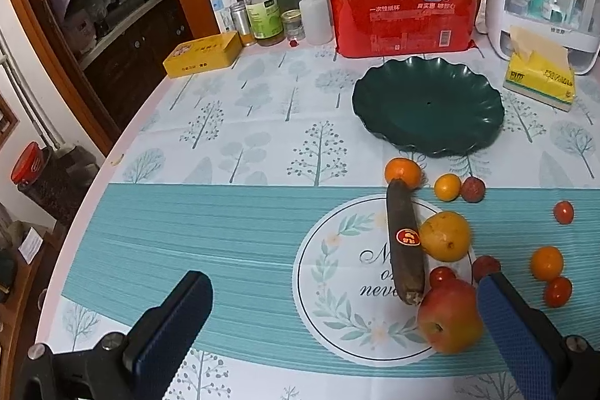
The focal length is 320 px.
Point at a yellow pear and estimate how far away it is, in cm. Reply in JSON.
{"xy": [446, 235], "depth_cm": 30.1}
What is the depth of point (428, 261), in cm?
33.4
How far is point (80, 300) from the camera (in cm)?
33.2
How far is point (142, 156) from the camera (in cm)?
50.3
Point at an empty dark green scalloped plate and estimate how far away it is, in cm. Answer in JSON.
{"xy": [428, 105], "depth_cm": 48.6}
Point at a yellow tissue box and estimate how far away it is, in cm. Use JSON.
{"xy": [541, 71], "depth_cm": 44.6}
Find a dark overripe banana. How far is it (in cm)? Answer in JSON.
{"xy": [403, 243], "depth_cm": 31.8}
